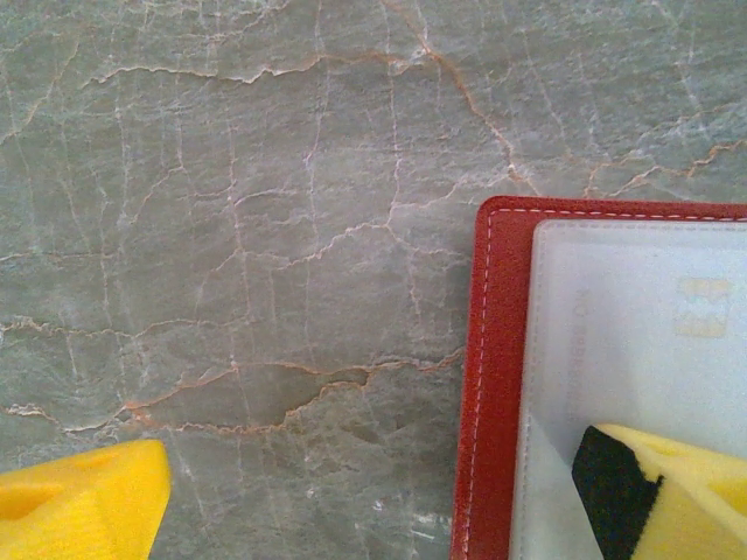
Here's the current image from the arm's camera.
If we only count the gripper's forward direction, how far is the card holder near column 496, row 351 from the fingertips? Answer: 0.016 m.
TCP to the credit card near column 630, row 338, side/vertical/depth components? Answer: 0.051 m right, 0.022 m up, 0.008 m forward.
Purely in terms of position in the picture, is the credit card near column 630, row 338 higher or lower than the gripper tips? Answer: Higher.
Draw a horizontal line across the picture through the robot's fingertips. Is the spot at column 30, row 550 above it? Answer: No.
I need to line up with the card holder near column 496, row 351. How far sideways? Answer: 0.027 m right.
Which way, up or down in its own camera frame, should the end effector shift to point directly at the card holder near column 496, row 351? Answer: Up.
